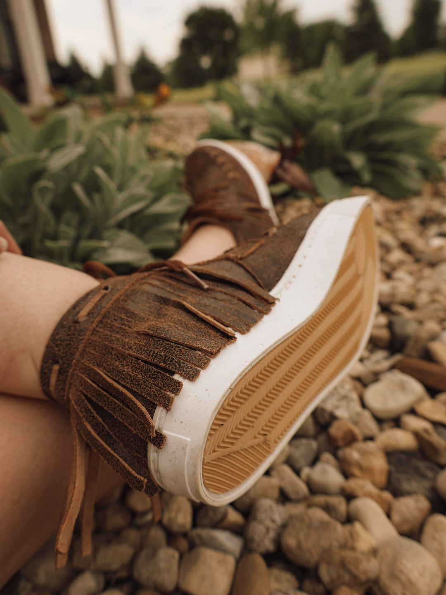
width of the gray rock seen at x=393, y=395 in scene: 0.038 m
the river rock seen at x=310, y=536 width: 0.041 m
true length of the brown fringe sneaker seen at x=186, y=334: 0.263 m
